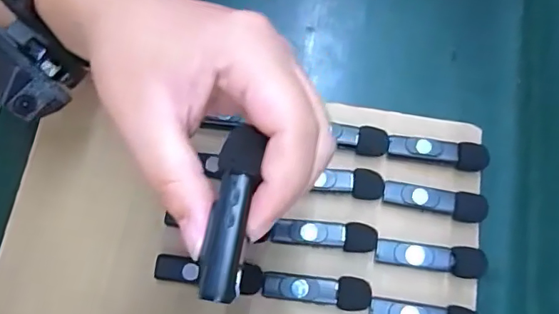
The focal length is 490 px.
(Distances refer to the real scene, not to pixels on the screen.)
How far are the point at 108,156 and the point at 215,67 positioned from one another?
18.9 cm

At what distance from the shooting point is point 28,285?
0.995ft

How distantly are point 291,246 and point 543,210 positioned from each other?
0.576ft

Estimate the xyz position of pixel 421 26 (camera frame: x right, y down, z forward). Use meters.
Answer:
(0.107, -0.099, 0.364)

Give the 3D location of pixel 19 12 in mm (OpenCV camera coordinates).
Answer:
(-136, -76, 255)

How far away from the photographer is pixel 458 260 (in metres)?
0.299

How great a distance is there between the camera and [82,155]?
1.081 ft

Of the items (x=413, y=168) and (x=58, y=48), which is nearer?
(x=58, y=48)

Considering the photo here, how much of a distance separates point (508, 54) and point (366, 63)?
103mm

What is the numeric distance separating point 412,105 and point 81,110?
228 millimetres

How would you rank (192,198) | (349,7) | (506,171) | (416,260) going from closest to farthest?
(192,198) < (416,260) < (506,171) < (349,7)

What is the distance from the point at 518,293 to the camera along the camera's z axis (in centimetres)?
31.6

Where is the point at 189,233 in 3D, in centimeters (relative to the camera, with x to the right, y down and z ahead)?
(-3.2, 2.7, 17.3)

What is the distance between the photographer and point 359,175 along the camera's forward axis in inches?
12.28

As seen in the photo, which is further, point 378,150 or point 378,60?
point 378,60

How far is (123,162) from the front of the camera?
0.335 meters

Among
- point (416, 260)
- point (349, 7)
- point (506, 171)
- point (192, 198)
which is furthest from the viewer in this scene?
point (349, 7)

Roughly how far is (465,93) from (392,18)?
0.081 meters

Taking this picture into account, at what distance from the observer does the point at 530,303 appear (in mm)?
314

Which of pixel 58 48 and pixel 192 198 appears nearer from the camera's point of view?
pixel 192 198

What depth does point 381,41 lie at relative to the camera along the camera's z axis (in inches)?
14.36

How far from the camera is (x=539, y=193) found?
33.3 cm

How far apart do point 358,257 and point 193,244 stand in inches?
6.21
